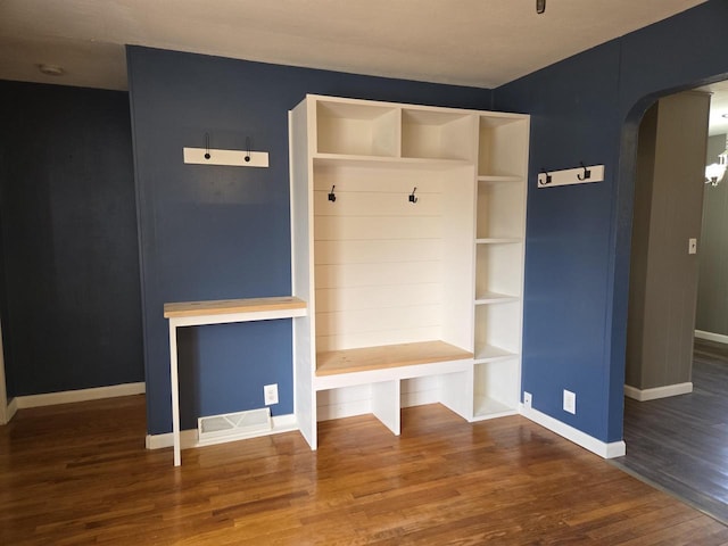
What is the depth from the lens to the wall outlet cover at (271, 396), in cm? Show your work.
Edge pixels: (271, 384), (271, 405)
True size across the view ≈ 14.5 cm
Apparent size = 405 - 384 = 21 px
Focal length ≈ 480 px
Distance = focal length · true size / apparent size = 480 · 14.5 / 21 = 331.4 cm
